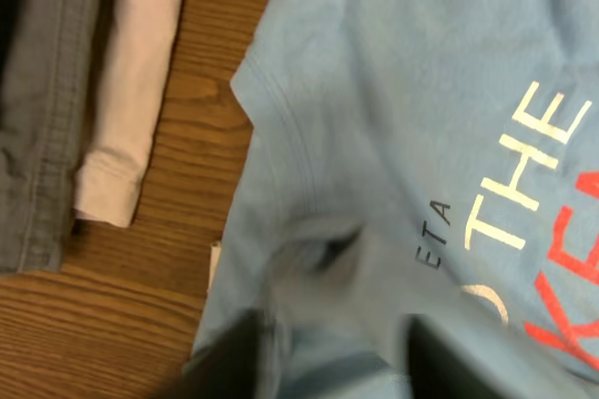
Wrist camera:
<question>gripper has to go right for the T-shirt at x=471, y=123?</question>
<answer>Yes</answer>
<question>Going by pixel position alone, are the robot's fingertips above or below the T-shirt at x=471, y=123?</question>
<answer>Below</answer>
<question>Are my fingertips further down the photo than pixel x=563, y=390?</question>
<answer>No</answer>
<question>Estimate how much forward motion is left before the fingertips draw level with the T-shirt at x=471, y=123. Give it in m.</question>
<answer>Around 0.11 metres</answer>
